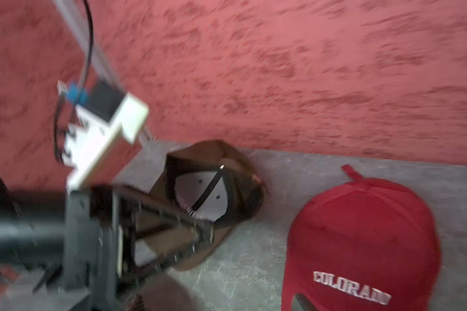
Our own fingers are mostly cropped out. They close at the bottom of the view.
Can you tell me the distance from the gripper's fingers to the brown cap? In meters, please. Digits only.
0.434

